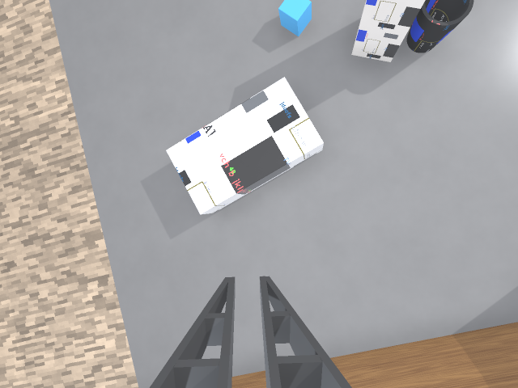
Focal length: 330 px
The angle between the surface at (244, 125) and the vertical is 90 deg.
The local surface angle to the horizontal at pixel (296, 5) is 0 deg.
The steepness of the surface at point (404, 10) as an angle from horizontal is 90 deg.
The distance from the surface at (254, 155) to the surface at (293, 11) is 219 mm.
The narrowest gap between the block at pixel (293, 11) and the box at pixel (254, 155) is 89 mm.
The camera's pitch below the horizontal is 81 deg.
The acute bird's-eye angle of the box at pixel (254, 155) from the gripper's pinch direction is 28 deg.
